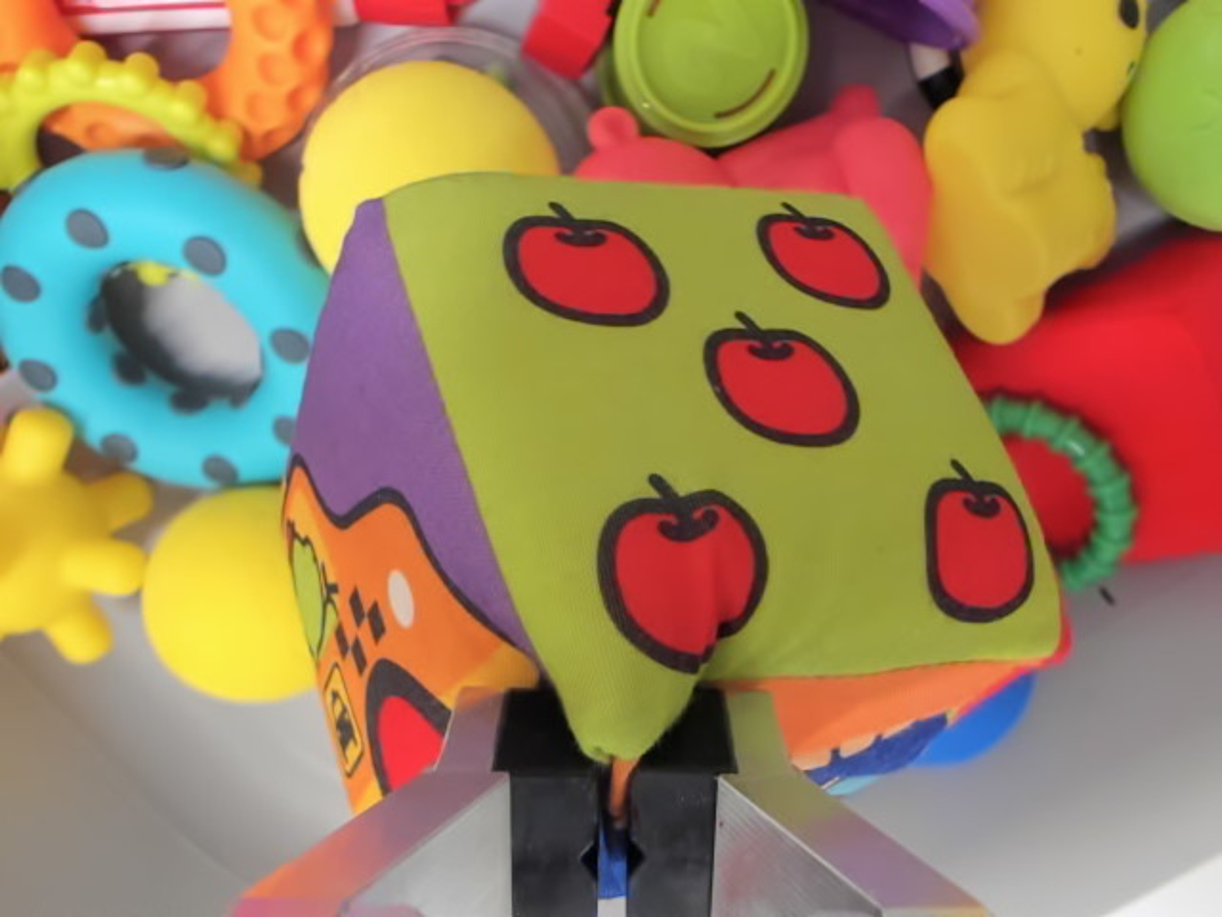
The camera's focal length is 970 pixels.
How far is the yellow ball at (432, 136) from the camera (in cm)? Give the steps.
Real size ≈ 5.4 cm
Edge pixels: (301, 192), (519, 99)
Apparent size = √((519 - 301)² + (192 - 99)²) = 237 px
Depth = focal length × real size / apparent size = 970 × 5.4 / 237 = 22.1 cm
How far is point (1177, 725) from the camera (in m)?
0.264
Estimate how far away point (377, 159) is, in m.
0.213
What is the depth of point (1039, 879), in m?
0.259
